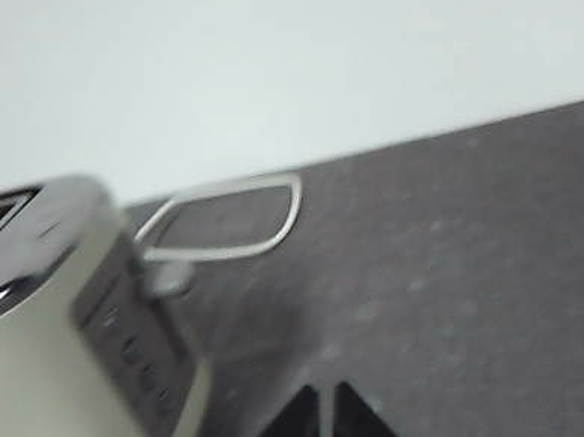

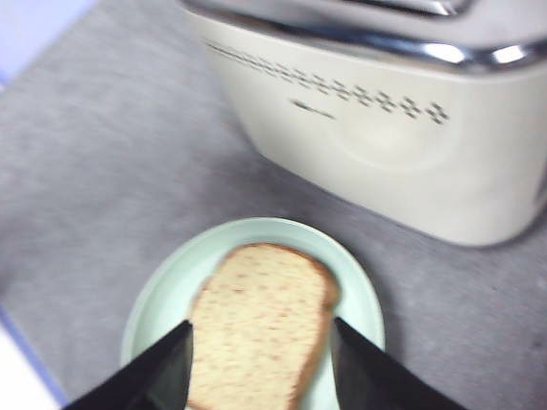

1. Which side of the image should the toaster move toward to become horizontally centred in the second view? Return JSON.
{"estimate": "left"}
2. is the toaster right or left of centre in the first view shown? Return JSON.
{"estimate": "left"}
